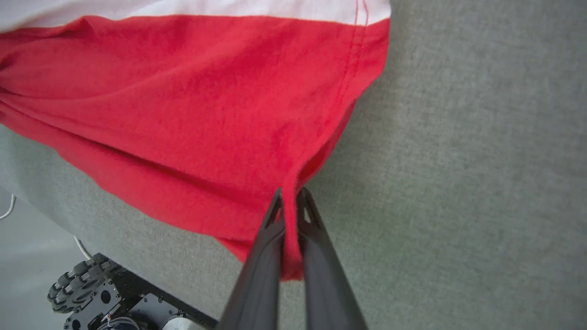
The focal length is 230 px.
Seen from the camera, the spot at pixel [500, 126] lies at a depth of ten centimetres.
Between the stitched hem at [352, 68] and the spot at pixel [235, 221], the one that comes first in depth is the stitched hem at [352, 68].
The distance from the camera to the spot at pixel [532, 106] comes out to ten centimetres.
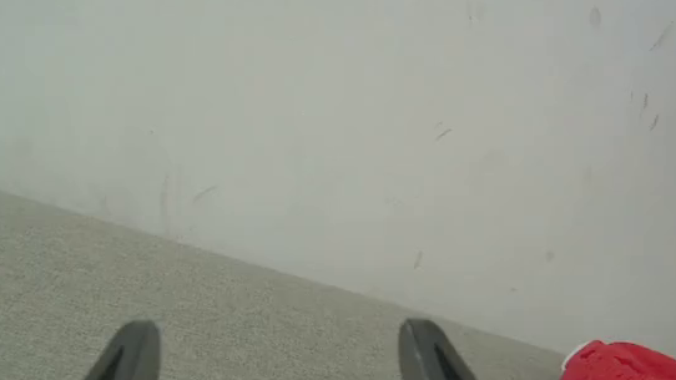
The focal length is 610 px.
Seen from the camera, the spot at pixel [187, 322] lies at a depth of thirty-five centimetres.
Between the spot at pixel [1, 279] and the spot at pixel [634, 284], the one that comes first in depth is the spot at pixel [1, 279].
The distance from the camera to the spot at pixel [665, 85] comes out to fifty-seven centimetres.
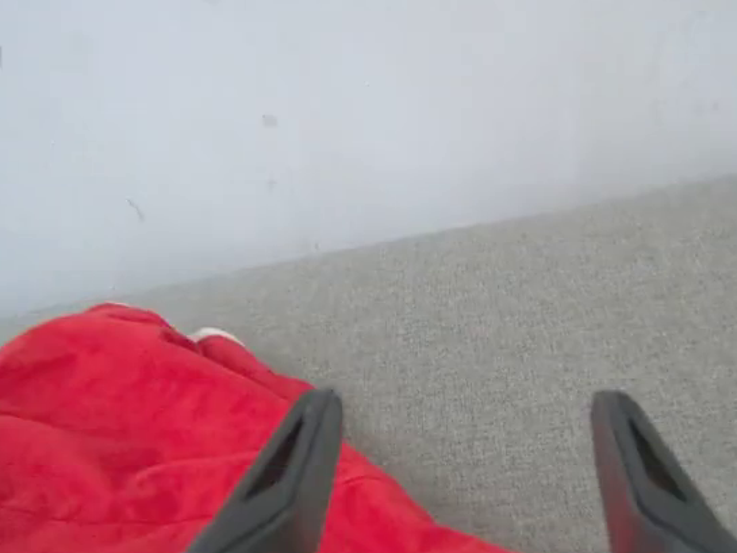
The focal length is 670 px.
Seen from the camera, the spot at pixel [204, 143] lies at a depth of fifty centimetres.
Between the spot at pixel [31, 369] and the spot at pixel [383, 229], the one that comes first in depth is the spot at pixel [31, 369].
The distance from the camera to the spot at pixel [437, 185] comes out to fifty-two centimetres.
